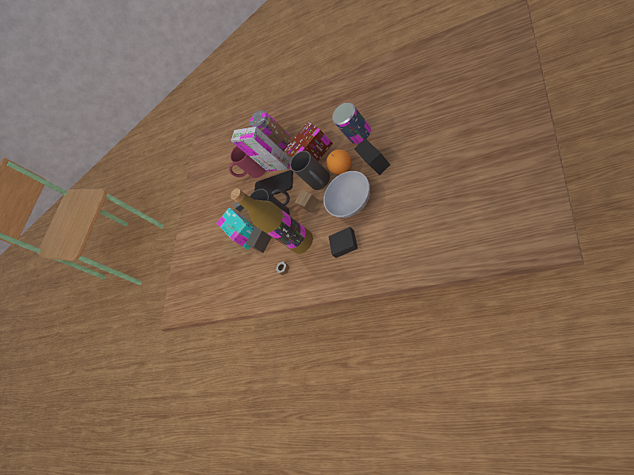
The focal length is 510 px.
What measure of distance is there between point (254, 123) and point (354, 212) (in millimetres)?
469

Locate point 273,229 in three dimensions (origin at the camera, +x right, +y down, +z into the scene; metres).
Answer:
(-0.116, -0.020, 1.338)

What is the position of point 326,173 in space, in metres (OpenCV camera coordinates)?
(0.027, -0.188, 1.503)

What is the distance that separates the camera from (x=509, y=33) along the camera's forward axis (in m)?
1.384

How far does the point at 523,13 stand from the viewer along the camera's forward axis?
1.386 m

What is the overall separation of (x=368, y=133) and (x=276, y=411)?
52.79 inches

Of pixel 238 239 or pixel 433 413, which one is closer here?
pixel 238 239

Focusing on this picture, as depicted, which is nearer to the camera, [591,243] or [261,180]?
[261,180]

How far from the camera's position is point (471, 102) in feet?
4.456

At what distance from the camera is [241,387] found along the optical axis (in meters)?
2.389

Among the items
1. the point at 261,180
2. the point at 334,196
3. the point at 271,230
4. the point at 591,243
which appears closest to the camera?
the point at 271,230

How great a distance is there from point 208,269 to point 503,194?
92.3 centimetres

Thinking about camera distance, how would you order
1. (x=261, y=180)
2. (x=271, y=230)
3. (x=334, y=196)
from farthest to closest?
(x=261, y=180) > (x=334, y=196) > (x=271, y=230)

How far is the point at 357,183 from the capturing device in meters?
1.439

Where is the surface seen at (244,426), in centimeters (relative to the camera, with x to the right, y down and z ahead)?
(-32.6, 85.1, 229.3)

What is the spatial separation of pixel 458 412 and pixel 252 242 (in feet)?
3.238

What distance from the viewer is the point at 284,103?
5.829 feet

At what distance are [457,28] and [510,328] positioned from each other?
105.4 cm

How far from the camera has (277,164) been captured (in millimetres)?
1612

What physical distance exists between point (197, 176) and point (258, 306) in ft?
2.127

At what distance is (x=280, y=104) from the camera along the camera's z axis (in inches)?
70.26

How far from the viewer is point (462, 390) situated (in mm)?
1858

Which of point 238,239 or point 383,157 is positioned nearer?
point 383,157
